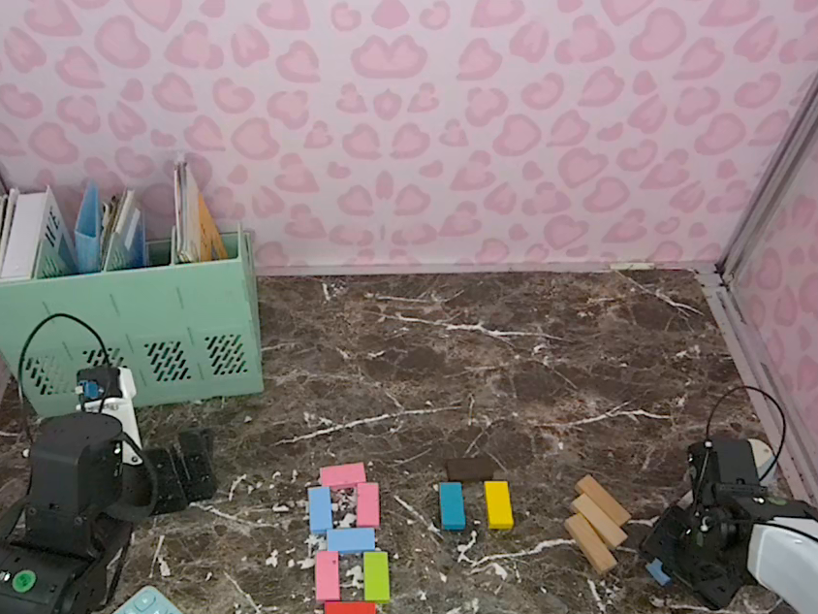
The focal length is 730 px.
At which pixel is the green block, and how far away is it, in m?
(376, 566), 0.903 m
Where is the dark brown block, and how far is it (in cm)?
(459, 468), 99.3 cm
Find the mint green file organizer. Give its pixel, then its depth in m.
(187, 329), 0.954 m
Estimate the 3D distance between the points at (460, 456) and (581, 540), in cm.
19.0
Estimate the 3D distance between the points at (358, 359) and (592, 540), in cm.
42.3
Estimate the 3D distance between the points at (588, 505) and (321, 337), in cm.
46.7
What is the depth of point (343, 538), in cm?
92.1
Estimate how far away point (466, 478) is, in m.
0.984
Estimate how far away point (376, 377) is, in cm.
110.0
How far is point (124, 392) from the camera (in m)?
0.666
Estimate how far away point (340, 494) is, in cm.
97.3
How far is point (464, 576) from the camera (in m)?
0.901
